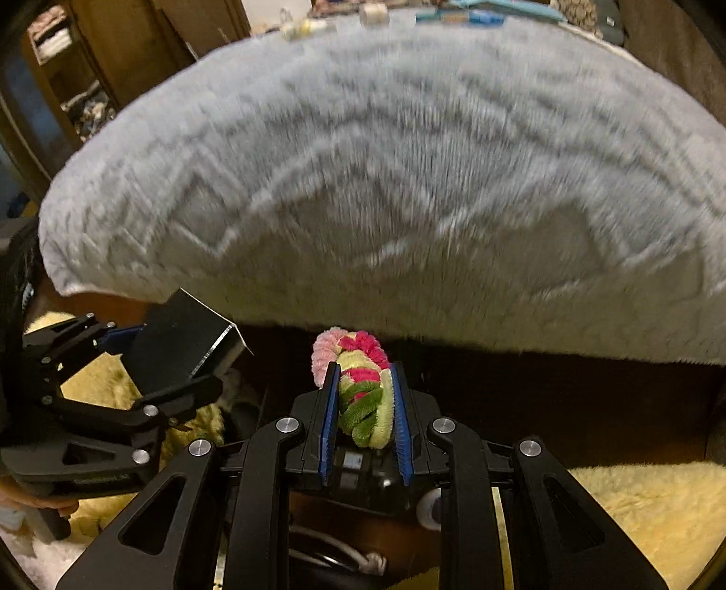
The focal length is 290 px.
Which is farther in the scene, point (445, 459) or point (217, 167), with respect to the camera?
point (217, 167)

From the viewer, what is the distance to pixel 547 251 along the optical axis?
4.39 inches

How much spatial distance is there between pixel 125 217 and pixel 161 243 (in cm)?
5.5

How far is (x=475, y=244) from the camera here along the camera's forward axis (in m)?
0.121

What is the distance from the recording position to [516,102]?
9.2cm

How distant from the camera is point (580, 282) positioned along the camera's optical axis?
115 millimetres

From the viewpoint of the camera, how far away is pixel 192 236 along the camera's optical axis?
0.167m

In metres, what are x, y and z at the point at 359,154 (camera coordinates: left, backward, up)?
(0.002, -0.115, 0.061)

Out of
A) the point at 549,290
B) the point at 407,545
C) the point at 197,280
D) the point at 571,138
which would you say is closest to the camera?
the point at 571,138

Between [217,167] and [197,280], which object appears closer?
[217,167]

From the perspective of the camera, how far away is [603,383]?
1.250 feet

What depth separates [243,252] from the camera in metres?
0.164

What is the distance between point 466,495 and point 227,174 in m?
0.170

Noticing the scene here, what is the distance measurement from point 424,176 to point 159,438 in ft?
0.533

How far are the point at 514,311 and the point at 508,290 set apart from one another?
0.78 inches

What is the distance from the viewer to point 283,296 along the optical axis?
19.6cm

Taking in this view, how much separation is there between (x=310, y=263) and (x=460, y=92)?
11.9cm

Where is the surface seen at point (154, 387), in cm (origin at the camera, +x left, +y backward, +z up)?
(11.8, -12.6, -5.2)

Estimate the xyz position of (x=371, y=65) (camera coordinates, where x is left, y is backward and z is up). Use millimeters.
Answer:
(-4, -110, 114)

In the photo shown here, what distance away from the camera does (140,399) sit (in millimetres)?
99

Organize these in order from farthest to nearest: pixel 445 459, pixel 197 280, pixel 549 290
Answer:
1. pixel 197 280
2. pixel 549 290
3. pixel 445 459

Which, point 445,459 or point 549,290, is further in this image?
point 549,290

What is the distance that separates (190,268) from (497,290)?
21.2cm
